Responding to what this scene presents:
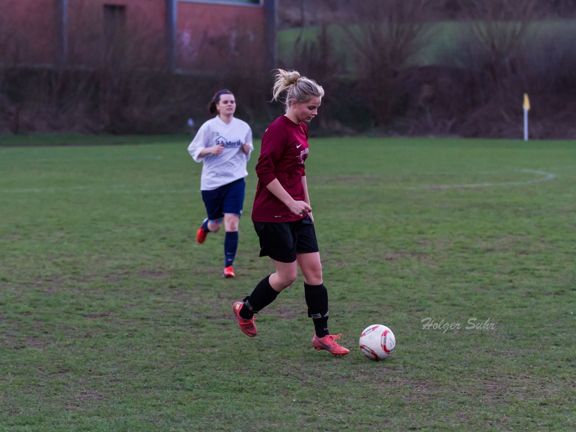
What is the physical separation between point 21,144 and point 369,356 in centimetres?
4818

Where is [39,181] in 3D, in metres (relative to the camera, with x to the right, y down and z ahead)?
(-5.37, -0.75, 31.58)

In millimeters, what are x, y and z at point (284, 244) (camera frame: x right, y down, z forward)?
(-20, 189, 9688)

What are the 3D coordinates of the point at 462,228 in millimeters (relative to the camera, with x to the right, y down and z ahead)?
(2368, 175, 19784)

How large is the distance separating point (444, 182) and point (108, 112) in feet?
136

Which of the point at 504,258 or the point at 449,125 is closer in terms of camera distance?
the point at 504,258

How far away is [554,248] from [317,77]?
61977 millimetres

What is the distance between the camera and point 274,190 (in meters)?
9.43

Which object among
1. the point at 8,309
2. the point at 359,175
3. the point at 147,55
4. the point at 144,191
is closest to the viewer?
the point at 8,309

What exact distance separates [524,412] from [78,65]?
62910 millimetres

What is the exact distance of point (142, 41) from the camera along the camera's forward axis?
234ft

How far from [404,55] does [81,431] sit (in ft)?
238

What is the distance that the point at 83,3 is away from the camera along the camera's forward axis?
7018 centimetres

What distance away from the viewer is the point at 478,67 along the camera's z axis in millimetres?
78193

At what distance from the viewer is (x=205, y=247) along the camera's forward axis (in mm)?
18037

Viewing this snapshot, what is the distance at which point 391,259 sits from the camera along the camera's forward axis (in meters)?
16.2

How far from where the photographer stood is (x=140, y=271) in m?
15.2

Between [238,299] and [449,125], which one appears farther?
[449,125]

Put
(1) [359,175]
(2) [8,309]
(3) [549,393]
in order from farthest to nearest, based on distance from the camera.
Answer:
1. (1) [359,175]
2. (2) [8,309]
3. (3) [549,393]

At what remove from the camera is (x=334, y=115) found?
78.5 metres

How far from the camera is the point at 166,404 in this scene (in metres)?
8.02

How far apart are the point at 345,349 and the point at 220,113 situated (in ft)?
19.8

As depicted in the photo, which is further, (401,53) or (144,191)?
(401,53)
